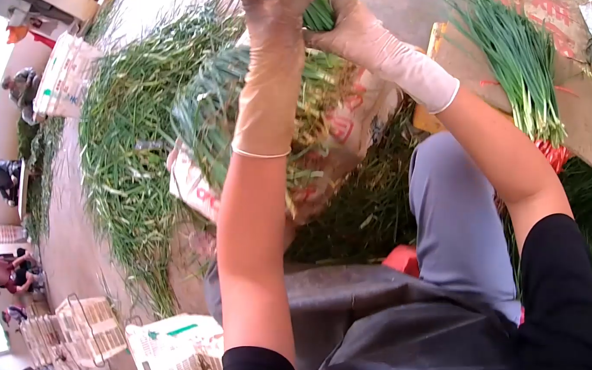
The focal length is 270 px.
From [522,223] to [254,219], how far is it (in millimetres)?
305

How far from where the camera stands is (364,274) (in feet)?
1.66

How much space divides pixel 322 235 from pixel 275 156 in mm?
494

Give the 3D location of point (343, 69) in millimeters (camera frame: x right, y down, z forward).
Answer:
(94, -244, 515)

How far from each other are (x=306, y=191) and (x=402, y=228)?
0.30 m

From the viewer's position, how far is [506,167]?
0.714 ft

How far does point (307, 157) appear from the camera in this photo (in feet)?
1.81

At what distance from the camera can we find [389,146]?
32.41 inches

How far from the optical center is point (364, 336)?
1.071 ft

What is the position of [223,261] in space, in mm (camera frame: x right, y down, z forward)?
(-85, 85, 286)

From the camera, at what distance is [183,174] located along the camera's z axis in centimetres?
66.1

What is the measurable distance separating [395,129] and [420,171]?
19.55 inches

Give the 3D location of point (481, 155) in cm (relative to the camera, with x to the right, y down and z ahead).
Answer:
(20.3, -3.5, 24.1)

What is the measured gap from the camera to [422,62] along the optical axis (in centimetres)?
23.6

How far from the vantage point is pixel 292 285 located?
0.50m

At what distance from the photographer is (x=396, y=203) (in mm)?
696

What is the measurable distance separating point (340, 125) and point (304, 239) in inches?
13.51
